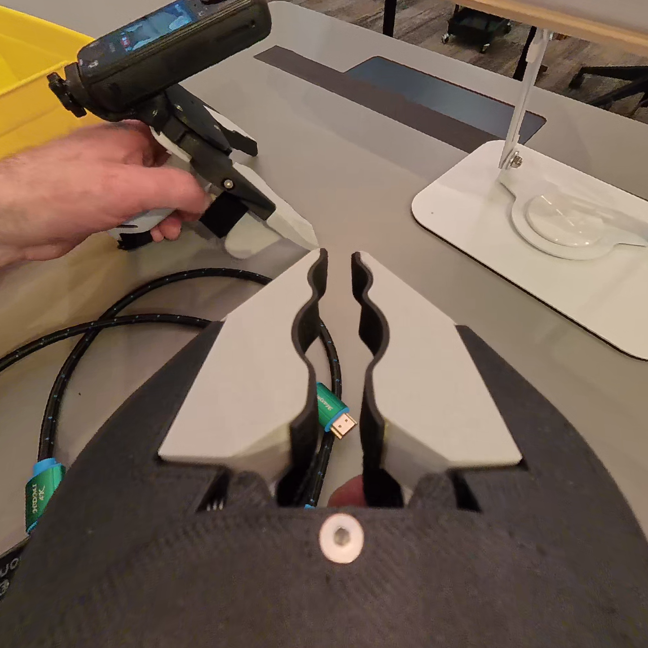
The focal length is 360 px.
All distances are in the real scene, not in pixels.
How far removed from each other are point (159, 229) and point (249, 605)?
0.289m

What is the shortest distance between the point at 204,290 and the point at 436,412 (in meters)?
0.246

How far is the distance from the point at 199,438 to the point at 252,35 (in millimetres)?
235

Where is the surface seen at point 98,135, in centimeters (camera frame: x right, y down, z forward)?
(-13.8, -11.7, 21.9)

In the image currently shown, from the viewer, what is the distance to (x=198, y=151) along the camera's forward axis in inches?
8.79

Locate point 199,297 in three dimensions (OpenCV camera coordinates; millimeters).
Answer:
(-96, -23, 284)

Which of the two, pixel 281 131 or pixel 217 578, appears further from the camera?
pixel 281 131

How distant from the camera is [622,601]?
50mm

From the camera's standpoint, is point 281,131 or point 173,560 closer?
point 173,560

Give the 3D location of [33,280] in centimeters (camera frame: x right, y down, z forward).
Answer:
(-23.1, -3.8, 29.8)

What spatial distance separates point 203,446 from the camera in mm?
69

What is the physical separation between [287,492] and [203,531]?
6.72 inches

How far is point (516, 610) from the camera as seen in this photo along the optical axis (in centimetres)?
4.6

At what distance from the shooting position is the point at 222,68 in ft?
1.540

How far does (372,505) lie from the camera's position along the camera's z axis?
0.207 metres

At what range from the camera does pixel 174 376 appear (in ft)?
0.270

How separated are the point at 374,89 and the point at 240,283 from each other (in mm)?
332

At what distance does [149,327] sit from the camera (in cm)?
27.2

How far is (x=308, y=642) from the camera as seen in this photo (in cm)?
4.5

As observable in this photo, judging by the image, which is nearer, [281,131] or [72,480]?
[72,480]

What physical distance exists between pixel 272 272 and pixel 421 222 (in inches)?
5.46
